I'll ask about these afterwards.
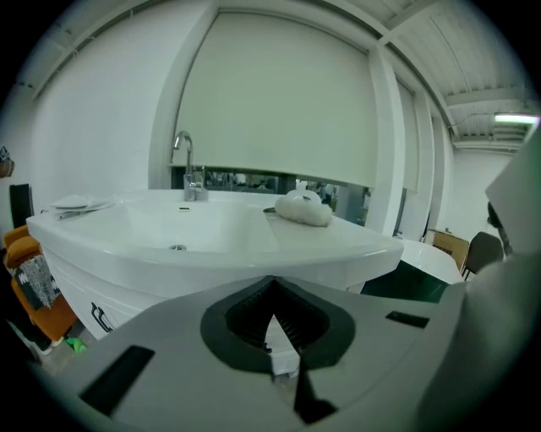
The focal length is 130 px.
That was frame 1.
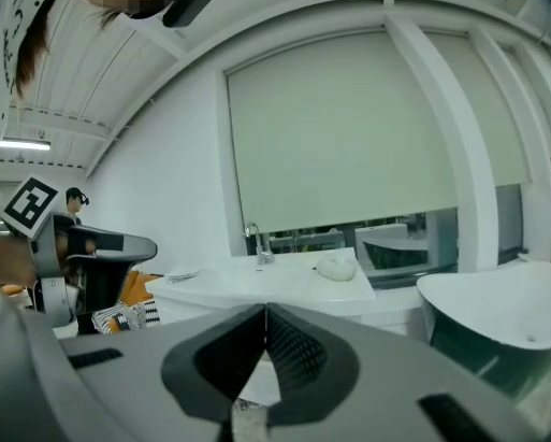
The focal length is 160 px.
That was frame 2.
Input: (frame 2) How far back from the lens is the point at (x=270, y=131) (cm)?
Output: Approx. 112.2 cm
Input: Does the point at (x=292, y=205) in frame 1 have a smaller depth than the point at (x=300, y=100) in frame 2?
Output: Yes
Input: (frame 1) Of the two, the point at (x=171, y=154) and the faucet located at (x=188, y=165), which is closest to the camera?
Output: The faucet located at (x=188, y=165)
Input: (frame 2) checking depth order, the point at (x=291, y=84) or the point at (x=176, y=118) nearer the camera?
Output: The point at (x=291, y=84)
